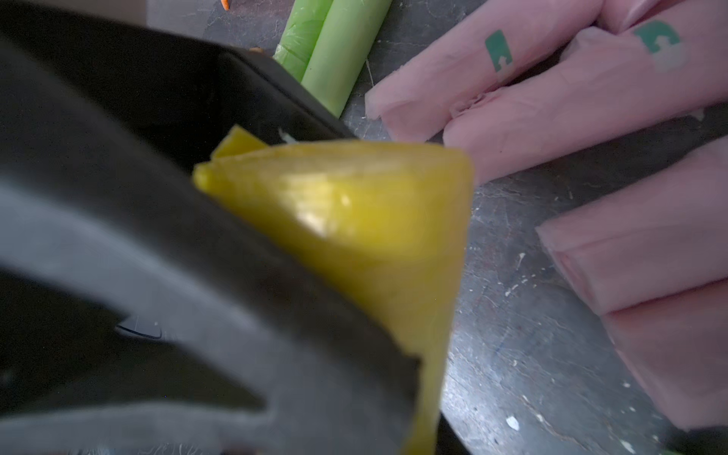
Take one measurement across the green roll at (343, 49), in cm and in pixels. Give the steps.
Physical size ≈ 4.7 cm
Endpoints: (318, 37), (365, 59)
Size in the image = √((365 − 318)² + (59 − 37)²) = 52 px
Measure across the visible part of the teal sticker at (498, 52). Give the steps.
Physical size ≈ 2.6 cm
Endpoints: (492, 34), (508, 76)
Size in the image = √((508 − 492)² + (76 − 34)²) = 45 px
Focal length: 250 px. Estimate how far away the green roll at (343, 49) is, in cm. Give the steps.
Distance = focal length × physical size / size in the image = 250 × 4.7 / 52 = 22.6 cm
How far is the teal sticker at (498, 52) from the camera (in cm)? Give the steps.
Distance = focal length × physical size / size in the image = 250 × 2.6 / 45 = 14.4 cm
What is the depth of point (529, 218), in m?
0.17
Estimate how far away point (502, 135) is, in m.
0.15
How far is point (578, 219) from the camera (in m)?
0.13
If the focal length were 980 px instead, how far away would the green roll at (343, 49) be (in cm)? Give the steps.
Distance = focal length × physical size / size in the image = 980 × 4.7 / 52 = 88.6 cm
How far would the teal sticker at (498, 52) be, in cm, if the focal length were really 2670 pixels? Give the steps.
Distance = focal length × physical size / size in the image = 2670 × 2.6 / 45 = 154.3 cm
